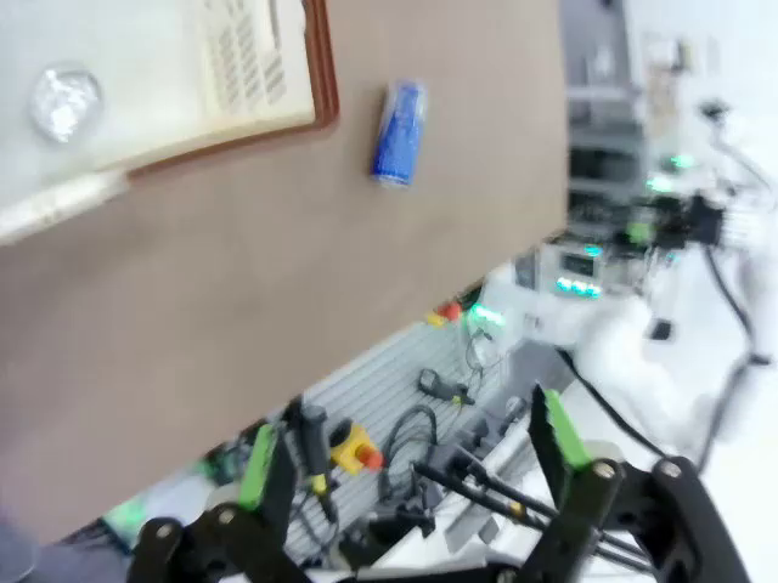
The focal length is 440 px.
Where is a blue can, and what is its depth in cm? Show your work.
Position in the image: (404, 115)
Opposite edges: (379, 129), (420, 137)
Size in the image = sqrt((420 - 379)^2 + (137 - 129)^2) = 42 px
Actual size: about 5.3 cm
Depth = focal length * actual size / size in the image = 440 * 5.3 / 42 = 55.5 cm
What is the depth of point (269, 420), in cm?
72.0
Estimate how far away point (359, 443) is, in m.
0.81
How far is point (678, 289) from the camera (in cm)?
294.5
